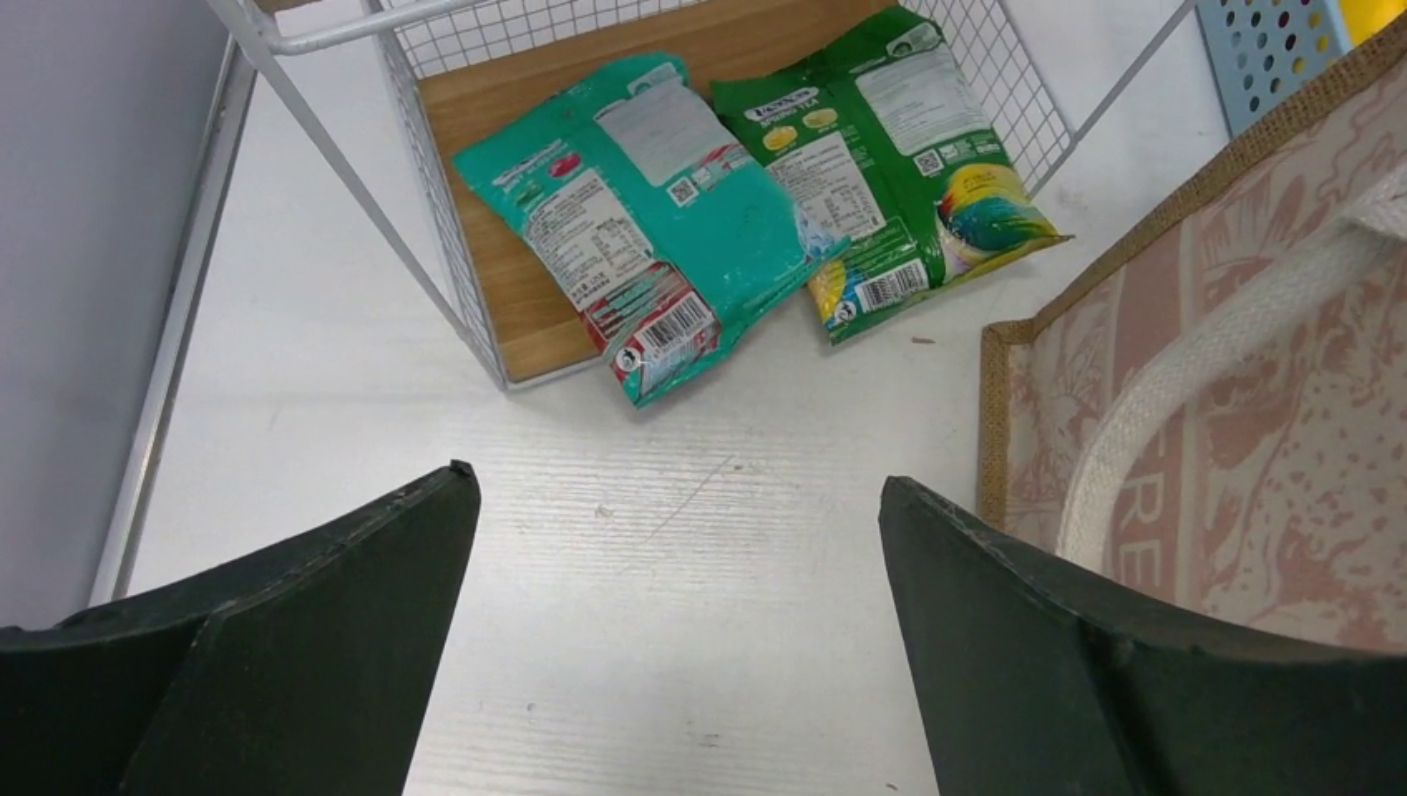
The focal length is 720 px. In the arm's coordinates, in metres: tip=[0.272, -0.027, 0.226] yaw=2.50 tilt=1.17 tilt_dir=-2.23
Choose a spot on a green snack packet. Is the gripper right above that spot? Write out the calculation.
Green snack packet: at (888, 156)
Spot straight below the gripper: (671, 563)
Gap right in the picture: about 0.108 m
Gap up in the picture: about 0.207 m
Picture right, in the arm's axes = (cos(yaw), sin(yaw)) = (cos(2.50), sin(2.50)) = (-0.801, 0.598)
Picture up, in the arm's axes = (-sin(yaw), cos(yaw)) = (-0.598, -0.801)
Move = gap right * picture right + gap up * picture up = 0.108 * (-0.801, 0.598) + 0.207 * (-0.598, -0.801) = (-0.210, -0.101) m
New position = tip + move = (0.272, -0.027) + (-0.210, -0.101) = (0.062, -0.128) m
Length of the move = sqrt((-0.210)^2 + (-0.101)^2) = 0.233 m
Lined up (within 0.02 m)? 0.233 >= 0.02, so no
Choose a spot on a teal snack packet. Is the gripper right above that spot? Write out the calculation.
Teal snack packet: at (644, 214)
Spot straight below the gripper: (671, 563)
Gap right in the picture: about -0.018 m
Gap up in the picture: about 0.166 m
Picture right, in the arm's axes = (cos(yaw), sin(yaw)) = (cos(2.50), sin(2.50)) = (-0.801, 0.598)
Picture up, in the arm's axes = (-sin(yaw), cos(yaw)) = (-0.598, -0.801)
Move = gap right * picture right + gap up * picture up = -0.018 * (-0.801, 0.598) + 0.166 * (-0.598, -0.801) = (-0.085, -0.144) m
New position = tip + move = (0.272, -0.027) + (-0.085, -0.144) = (0.187, -0.171) m
Length of the move = sqrt((-0.085)^2 + (-0.144)^2) = 0.167 m
Lined up (within 0.02 m)? 0.167 >= 0.02, so no
